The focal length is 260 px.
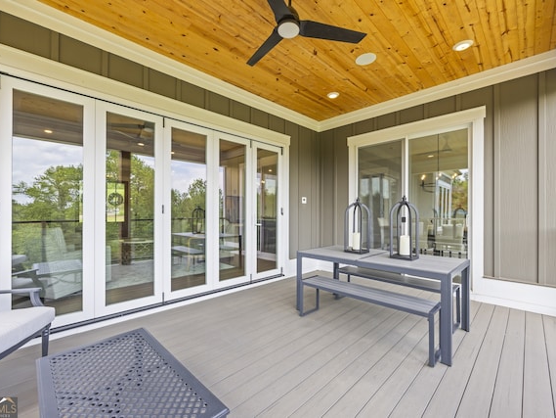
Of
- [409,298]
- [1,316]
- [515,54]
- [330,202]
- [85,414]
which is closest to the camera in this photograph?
[85,414]

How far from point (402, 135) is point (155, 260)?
4.16 m

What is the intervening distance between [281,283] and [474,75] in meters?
4.03

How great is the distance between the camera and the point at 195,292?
3.45 m

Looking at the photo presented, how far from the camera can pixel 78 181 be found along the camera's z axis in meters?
2.55

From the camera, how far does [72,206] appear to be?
2.52 meters

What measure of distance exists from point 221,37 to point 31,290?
2886mm

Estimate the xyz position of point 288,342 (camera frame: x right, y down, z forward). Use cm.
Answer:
(9, 122, 241)

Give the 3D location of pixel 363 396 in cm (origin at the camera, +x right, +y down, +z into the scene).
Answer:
(55, 121, 172)

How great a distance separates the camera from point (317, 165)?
18.0 ft

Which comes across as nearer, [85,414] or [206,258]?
[85,414]

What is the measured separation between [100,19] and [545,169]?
5.11 m

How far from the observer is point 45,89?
7.74 ft

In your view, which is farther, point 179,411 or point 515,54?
point 515,54

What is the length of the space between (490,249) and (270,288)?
303 cm

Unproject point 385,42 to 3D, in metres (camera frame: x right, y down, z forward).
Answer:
(1.17, -1.82, 2.93)

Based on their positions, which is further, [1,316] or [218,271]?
[218,271]

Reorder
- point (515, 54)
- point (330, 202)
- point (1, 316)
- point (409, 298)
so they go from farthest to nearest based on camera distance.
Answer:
point (330, 202) > point (515, 54) > point (409, 298) > point (1, 316)

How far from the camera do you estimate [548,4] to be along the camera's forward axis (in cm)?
243

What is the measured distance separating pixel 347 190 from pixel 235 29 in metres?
3.34

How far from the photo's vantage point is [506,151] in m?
3.48

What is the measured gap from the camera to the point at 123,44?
2769mm

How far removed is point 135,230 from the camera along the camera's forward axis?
2950 mm
